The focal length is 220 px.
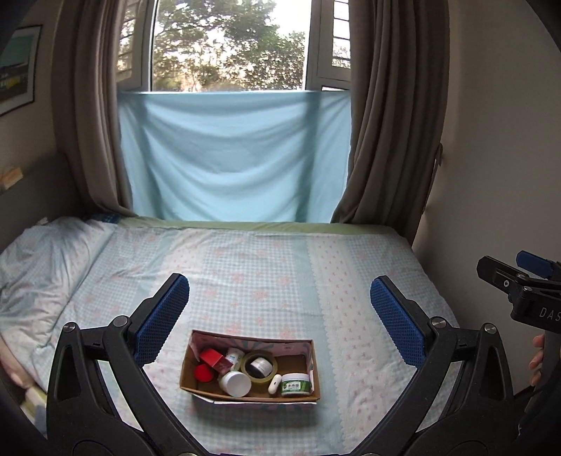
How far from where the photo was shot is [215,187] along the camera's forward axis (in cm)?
116.0

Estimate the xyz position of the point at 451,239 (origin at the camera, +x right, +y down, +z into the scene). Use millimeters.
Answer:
(825, 118, 798)

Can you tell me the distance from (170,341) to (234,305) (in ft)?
0.815

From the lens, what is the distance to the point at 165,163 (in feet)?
3.558

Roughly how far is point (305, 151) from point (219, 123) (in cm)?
46.9

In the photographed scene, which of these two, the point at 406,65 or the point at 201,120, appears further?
the point at 201,120

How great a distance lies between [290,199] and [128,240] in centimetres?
91.1

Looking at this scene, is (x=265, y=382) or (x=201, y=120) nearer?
(x=265, y=382)

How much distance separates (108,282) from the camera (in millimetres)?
641

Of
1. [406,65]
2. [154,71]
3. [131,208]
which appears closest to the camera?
[406,65]

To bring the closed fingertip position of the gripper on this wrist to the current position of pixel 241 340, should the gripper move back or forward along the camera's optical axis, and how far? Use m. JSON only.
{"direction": "forward", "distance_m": 0.352}

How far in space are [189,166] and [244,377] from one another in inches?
41.07

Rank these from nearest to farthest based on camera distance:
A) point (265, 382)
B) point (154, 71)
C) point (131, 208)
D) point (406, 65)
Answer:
point (265, 382) < point (406, 65) < point (154, 71) < point (131, 208)

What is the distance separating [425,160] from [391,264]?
0.544 meters

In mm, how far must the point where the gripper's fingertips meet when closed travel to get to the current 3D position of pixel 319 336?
574

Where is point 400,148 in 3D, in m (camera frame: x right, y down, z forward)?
(0.565, -0.313, 0.875)

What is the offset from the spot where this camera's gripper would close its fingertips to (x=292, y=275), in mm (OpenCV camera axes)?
(44, 191, 655)

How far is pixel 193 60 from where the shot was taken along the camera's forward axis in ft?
2.752

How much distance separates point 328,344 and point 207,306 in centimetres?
40.5

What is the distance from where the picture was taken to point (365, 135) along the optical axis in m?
0.836

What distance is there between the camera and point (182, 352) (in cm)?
49.0

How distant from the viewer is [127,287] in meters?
0.645

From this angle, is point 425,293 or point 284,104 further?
point 284,104

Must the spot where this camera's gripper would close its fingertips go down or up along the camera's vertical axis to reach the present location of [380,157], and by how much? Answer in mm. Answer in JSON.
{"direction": "up", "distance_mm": 294}

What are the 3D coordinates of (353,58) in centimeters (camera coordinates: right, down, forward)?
(31.9, -68.9, 72.6)

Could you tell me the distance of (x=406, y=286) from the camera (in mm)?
728

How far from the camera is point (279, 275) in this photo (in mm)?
782
